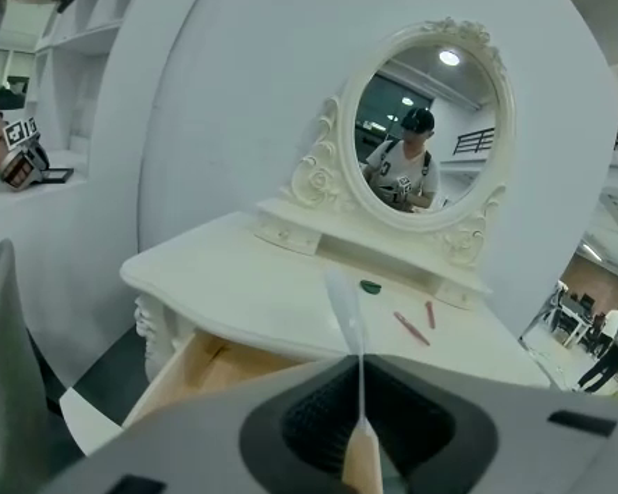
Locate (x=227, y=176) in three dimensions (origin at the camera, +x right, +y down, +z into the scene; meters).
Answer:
(-0.283, -0.240, 0.707)

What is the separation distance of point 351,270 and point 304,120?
0.47 metres

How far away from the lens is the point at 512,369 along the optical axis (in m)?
0.30

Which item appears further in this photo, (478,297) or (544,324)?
(544,324)

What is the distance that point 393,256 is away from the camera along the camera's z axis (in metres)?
0.53

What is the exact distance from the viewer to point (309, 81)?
55.1cm

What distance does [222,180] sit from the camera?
2.344ft

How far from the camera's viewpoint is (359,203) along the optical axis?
23.89 inches

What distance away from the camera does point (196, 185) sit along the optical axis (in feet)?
2.43

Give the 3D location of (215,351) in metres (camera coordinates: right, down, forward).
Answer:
(-0.187, 0.196, 0.378)

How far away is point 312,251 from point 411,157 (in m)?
0.43

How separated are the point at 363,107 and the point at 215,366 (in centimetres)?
74.1

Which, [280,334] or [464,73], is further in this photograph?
[464,73]

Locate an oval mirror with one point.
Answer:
(423, 125)

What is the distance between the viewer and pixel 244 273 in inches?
16.52

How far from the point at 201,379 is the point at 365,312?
0.33 meters

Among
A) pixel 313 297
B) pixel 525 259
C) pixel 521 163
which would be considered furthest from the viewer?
pixel 525 259

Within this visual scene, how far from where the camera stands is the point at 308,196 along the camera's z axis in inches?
24.80
